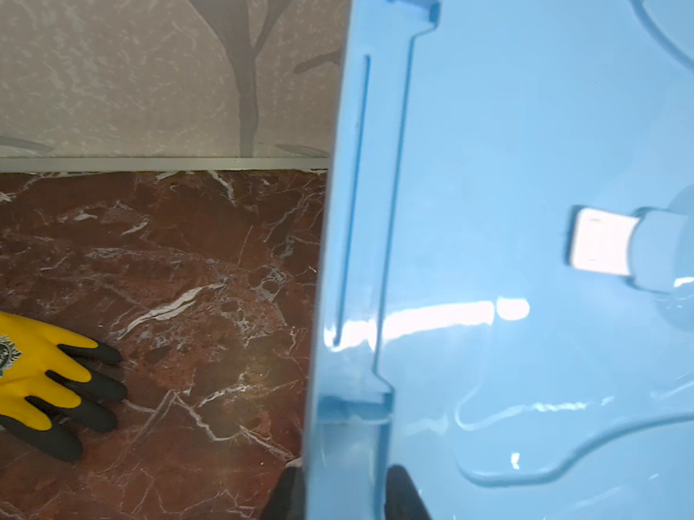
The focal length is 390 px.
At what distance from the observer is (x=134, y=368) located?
0.418 metres

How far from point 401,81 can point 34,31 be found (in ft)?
1.545

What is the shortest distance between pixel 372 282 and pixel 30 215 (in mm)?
528

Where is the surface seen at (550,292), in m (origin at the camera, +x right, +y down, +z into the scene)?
(0.065, 0.010, 0.125)

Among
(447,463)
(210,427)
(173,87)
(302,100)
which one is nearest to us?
(447,463)

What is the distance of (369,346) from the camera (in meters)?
0.102

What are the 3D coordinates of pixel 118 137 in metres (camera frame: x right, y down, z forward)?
(-0.301, -0.151, 0.524)

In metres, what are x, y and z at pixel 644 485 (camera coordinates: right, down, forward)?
(0.107, 0.076, 0.140)

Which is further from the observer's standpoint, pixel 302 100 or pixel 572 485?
pixel 302 100

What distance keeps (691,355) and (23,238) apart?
1.922 ft

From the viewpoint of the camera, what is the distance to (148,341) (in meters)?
0.433

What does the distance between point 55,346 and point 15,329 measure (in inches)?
1.53

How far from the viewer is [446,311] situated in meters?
0.114

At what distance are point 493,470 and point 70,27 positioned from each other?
51.2 cm

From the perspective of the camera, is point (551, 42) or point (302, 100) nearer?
point (551, 42)

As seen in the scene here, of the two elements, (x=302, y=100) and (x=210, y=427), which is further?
(x=302, y=100)

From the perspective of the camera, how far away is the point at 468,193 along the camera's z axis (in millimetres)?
114

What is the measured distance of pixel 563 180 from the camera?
0.406 ft

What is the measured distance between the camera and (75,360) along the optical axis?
40.0cm

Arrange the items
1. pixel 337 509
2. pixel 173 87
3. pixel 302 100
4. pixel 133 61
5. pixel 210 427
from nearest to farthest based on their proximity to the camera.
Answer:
pixel 337 509, pixel 210 427, pixel 133 61, pixel 173 87, pixel 302 100

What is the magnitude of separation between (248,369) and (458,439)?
1.187 ft

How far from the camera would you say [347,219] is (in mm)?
97

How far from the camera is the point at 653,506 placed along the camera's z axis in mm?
142
